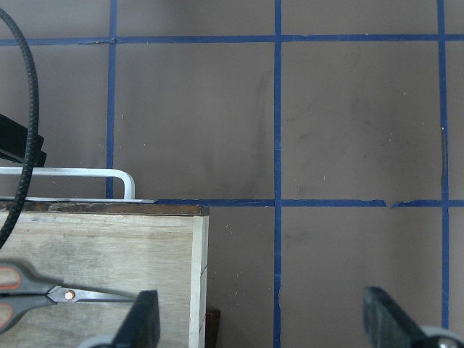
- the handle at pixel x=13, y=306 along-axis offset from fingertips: 180 millimetres
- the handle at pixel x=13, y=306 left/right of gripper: left
